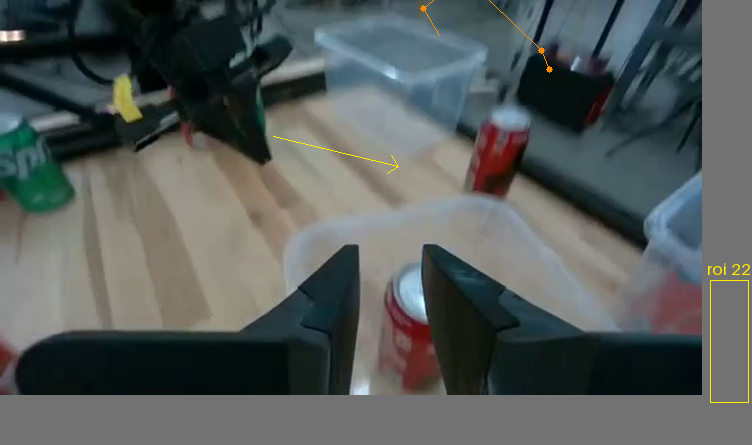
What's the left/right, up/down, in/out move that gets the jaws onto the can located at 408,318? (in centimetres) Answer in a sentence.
The move that takes the tool tip to the can located at 408,318, in its own frame, is 2.6 centimeters to the right, 10.7 centimeters down and 10.3 centimeters forward.

